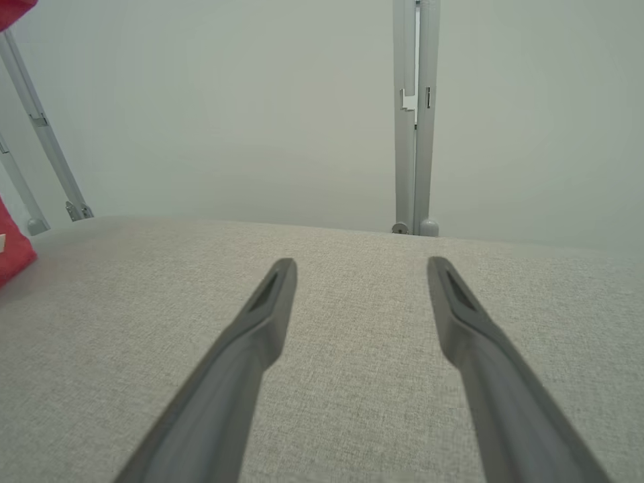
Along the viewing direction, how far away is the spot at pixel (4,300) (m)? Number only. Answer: 0.358
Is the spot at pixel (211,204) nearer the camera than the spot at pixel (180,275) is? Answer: no
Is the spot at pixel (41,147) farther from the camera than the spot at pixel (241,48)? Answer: yes
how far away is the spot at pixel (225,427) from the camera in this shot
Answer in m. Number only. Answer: 0.062
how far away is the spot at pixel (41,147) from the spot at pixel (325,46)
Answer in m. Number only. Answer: 0.896
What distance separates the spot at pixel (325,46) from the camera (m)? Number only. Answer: 0.599
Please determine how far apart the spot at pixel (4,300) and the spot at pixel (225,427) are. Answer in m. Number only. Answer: 0.431
